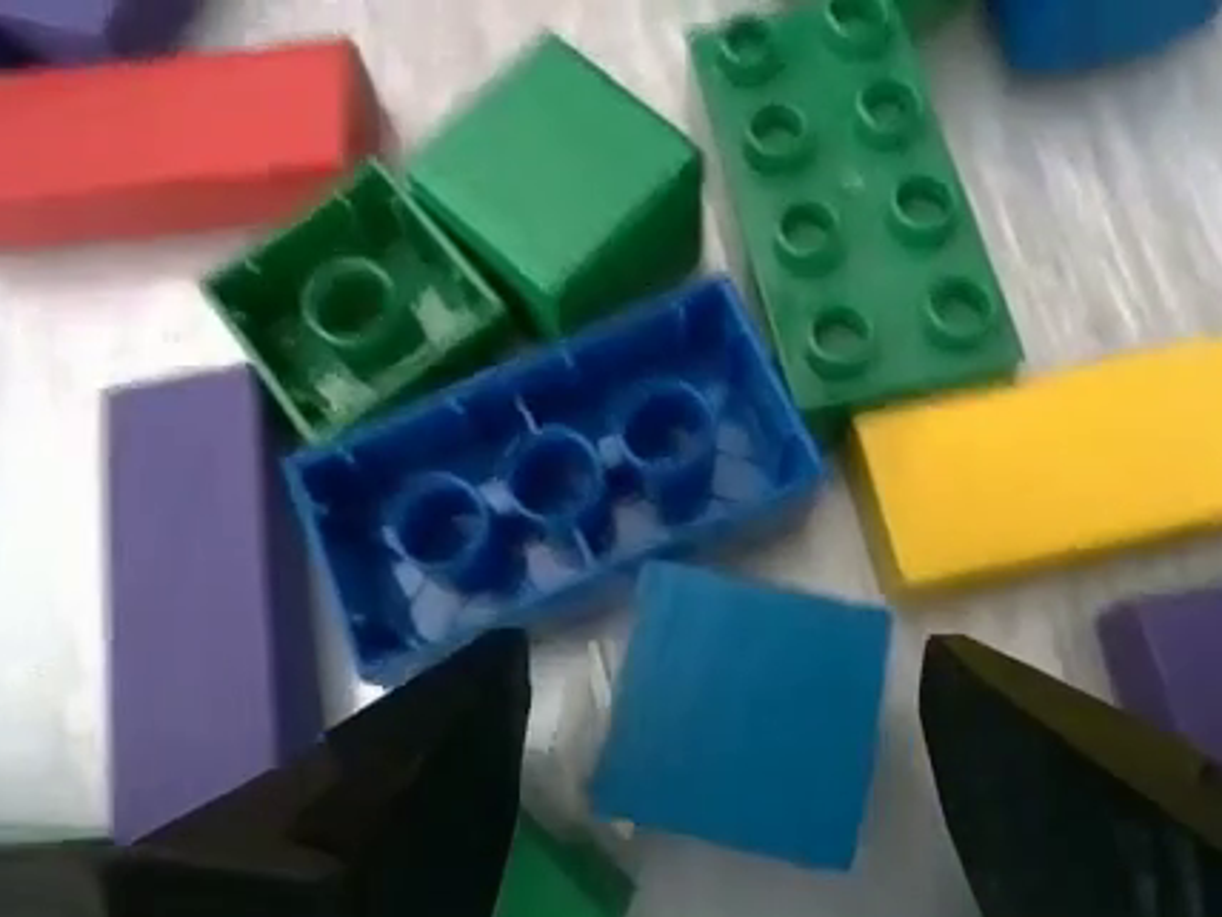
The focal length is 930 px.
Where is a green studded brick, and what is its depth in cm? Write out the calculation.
Pixel: (855, 195)
Edges: (739, 242), (955, 166)
Size in the image = √((955 - 739)² + (242 - 166)²) = 229 px
Actual size ≈ 3.2 cm
Distance from the camera = focal length × actual size / size in the image = 930 × 3.2 / 229 = 13.0 cm
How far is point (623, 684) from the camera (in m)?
0.104
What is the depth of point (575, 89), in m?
0.124
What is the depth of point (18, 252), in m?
0.157
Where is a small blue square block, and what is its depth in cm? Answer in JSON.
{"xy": [740, 709], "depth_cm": 10.2}
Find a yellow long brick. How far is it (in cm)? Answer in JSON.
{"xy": [1154, 444], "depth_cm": 11.9}
